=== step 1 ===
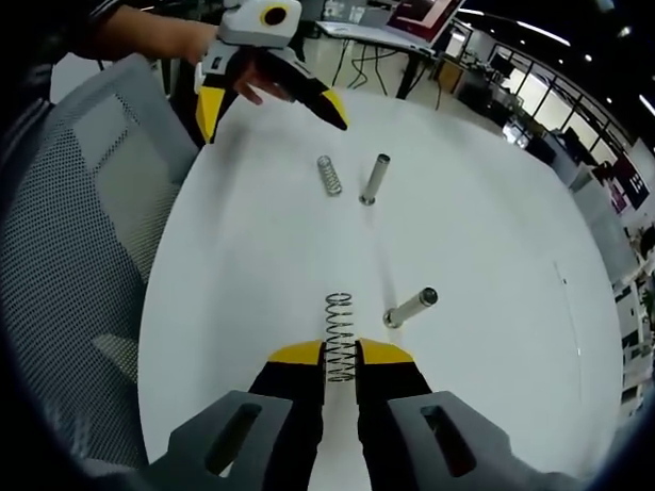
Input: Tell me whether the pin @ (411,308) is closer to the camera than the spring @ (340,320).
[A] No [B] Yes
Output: B
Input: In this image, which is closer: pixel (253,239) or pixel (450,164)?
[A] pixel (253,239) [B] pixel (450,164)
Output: A
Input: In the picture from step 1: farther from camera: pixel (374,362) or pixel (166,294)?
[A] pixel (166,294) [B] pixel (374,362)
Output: A
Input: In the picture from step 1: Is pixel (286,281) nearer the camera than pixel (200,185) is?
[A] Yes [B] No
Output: A
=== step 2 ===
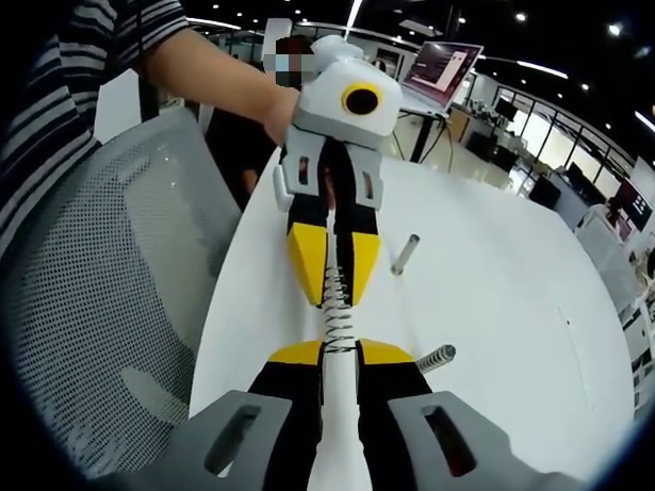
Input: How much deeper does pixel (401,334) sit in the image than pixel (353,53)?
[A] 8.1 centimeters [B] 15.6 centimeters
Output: A
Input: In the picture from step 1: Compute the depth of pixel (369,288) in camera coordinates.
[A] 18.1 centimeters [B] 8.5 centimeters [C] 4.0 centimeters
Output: A
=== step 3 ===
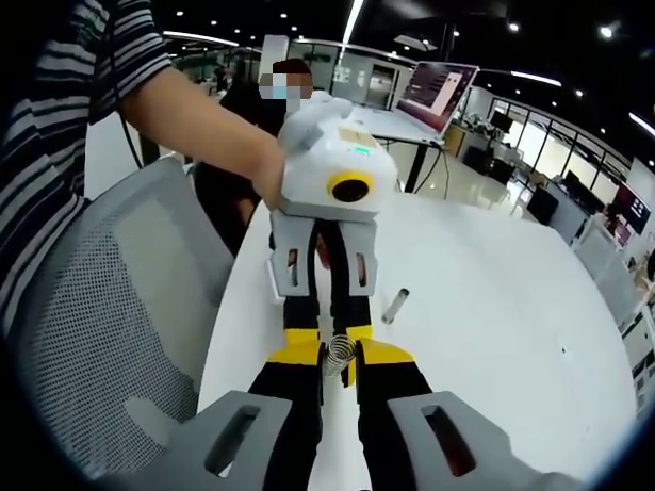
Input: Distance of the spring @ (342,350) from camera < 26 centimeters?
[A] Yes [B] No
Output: A
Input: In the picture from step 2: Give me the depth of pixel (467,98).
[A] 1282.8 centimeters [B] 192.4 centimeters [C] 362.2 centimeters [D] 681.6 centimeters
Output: C
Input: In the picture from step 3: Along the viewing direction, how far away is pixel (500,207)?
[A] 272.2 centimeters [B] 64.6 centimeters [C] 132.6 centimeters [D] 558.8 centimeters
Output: A
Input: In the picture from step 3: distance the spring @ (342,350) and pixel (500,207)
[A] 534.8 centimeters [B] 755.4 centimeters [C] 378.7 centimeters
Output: C
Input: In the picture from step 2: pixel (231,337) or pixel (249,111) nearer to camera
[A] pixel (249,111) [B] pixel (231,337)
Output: B
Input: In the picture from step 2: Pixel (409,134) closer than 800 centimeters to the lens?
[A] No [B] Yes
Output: B
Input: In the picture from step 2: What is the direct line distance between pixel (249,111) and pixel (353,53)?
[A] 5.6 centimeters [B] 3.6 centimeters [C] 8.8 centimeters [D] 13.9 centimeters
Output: D
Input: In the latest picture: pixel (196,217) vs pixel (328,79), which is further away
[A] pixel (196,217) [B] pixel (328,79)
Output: B
